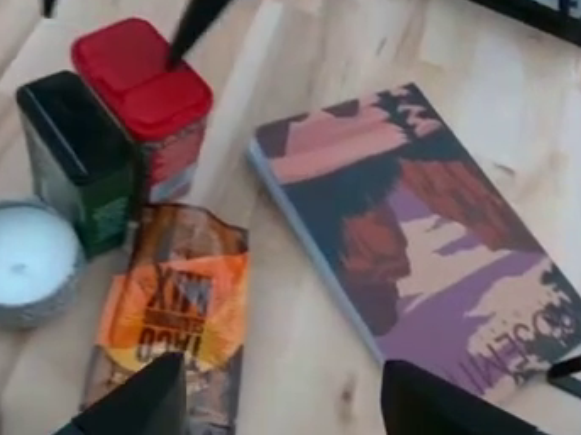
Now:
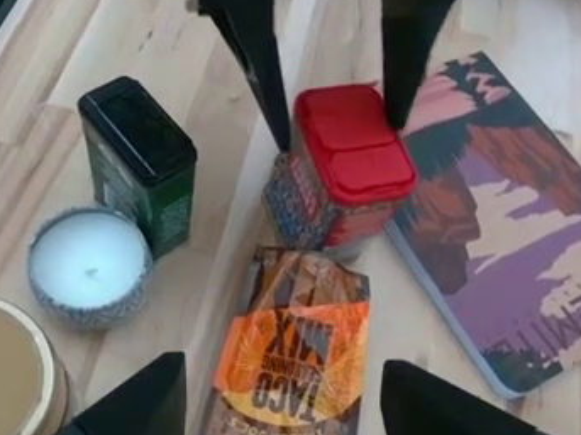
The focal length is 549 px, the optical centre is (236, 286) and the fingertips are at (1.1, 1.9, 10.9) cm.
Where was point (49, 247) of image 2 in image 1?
out of view
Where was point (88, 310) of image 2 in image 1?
[11, 307]
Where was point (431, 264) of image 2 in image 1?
[360, 302]
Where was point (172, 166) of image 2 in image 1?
[107, 166]
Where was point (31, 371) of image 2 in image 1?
out of view
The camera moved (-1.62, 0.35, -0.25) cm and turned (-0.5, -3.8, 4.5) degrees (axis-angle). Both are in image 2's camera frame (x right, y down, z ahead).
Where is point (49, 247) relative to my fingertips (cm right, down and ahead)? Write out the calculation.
In image 1: out of view, so can't triangulate
Depth ≈ 27.3 cm
Right of the camera = (x - centre x) · depth / focal length = (49 - 236) · 27.3 / 549 = -9.3 cm
Down from the camera = (y - centre y) · depth / focal length = (247 - 286) · 27.3 / 549 = -1.9 cm
Offset = (right, down, depth) - fingertips = (-9.3, -1.9, 27.3) - (1.1, 1.9, 10.9) = (-10.4, -3.8, 16.4) cm
Between the fingers? no
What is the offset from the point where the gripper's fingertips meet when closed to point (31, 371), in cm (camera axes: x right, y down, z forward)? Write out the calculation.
In image 1: out of view, so can't triangulate
Depth ≈ 17.0 cm
Right of the camera = (x - centre x) · depth / focal length = (31 - 236) · 17.0 / 549 = -6.3 cm
Down from the camera = (y - centre y) · depth / focal length = (371 - 286) · 17.0 / 549 = 2.6 cm
Offset = (right, down, depth) - fingertips = (-6.3, 2.6, 17.0) - (1.1, 1.9, 10.9) = (-7.4, 0.7, 6.1) cm
Between the fingers? no
